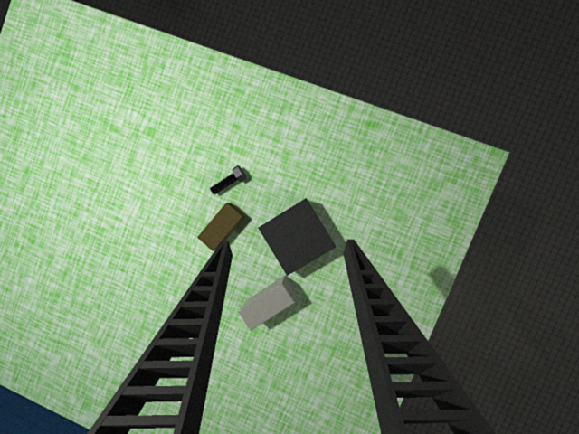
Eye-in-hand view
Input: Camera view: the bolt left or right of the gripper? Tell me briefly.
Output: Should be left.
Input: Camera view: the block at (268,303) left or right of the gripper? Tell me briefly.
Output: Should be left.
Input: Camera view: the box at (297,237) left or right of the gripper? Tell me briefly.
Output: Should be right.
